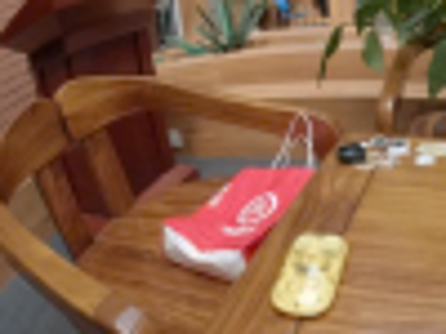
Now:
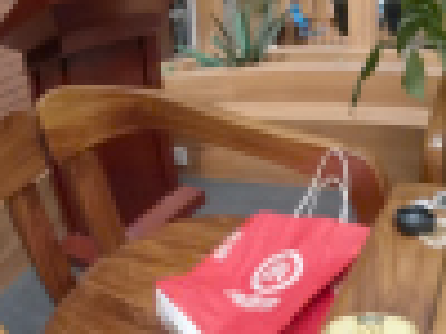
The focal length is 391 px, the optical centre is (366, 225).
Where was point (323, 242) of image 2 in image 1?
[292, 184]
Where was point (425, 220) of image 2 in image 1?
[360, 153]
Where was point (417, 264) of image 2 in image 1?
[348, 181]
